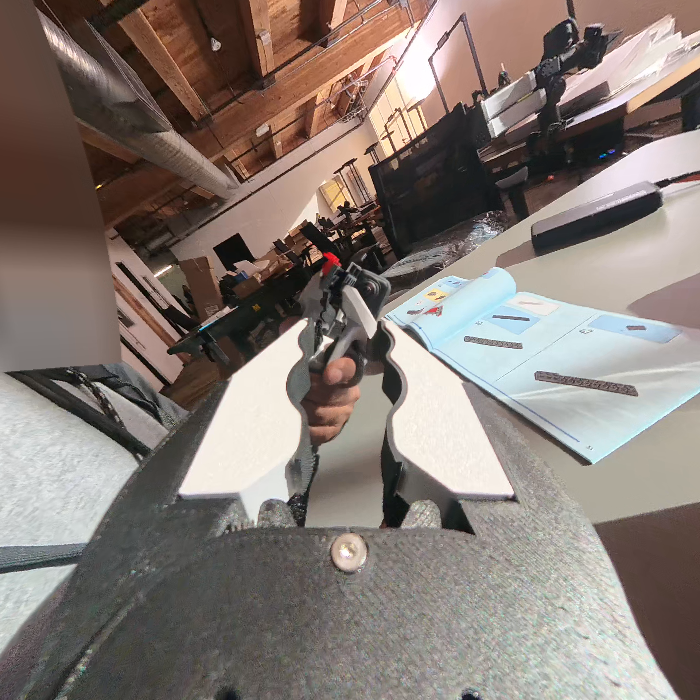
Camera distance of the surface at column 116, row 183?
436.5 cm

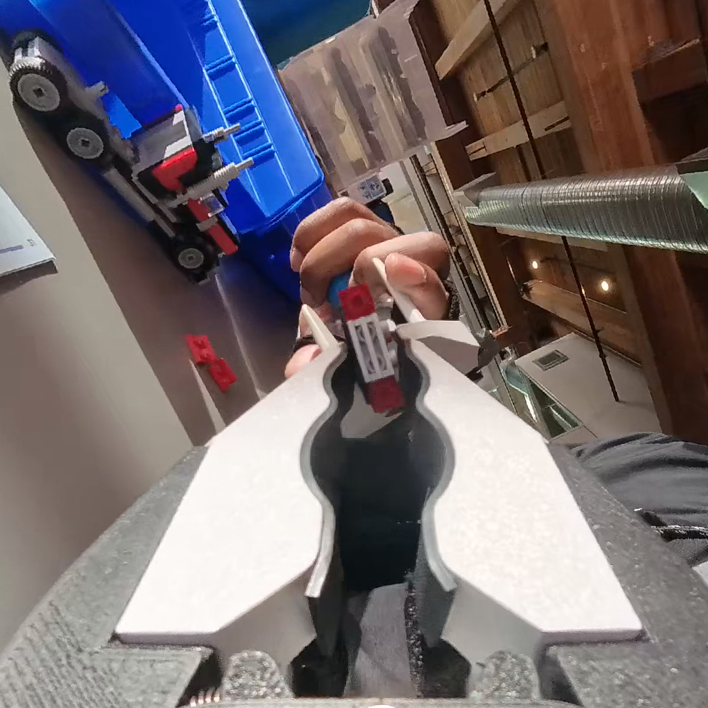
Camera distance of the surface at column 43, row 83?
23.0 cm

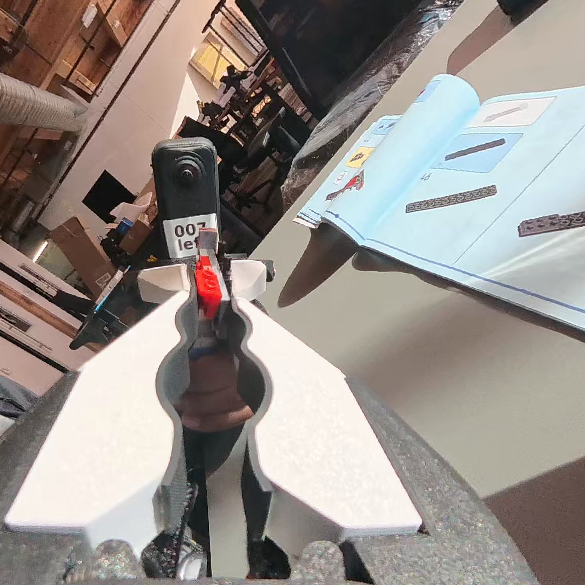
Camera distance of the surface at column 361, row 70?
117.2 cm

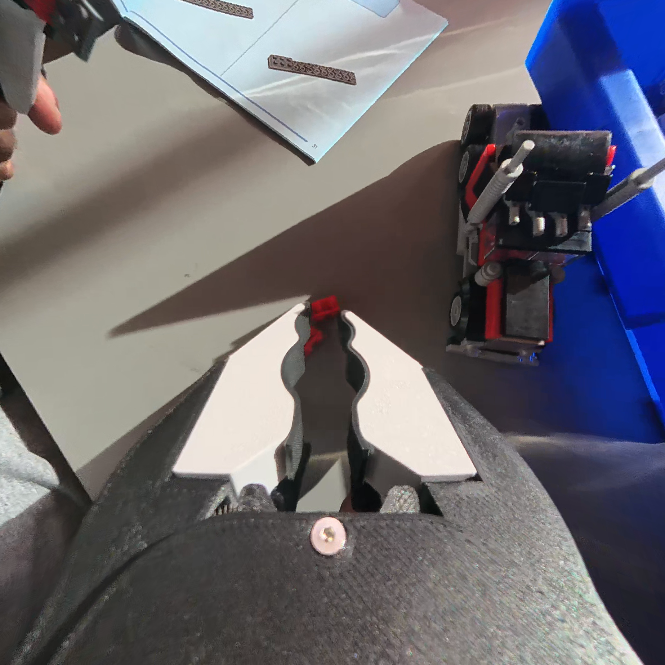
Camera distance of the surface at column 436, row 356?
15.3 cm

